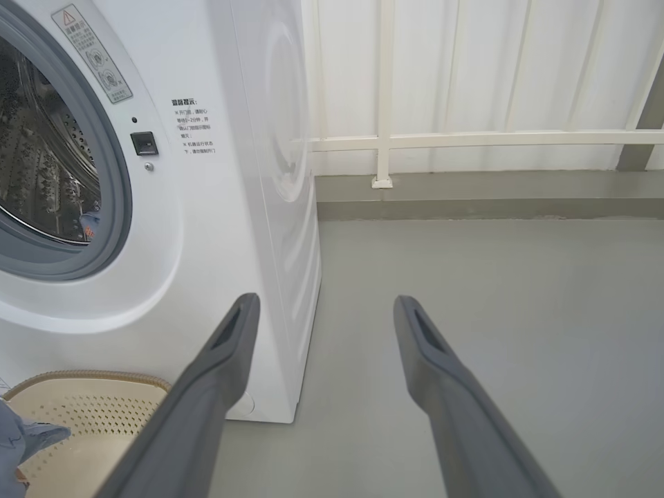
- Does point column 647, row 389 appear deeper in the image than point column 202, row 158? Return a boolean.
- True
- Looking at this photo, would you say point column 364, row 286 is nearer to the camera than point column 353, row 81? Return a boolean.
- True
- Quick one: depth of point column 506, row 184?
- 113.4 cm.
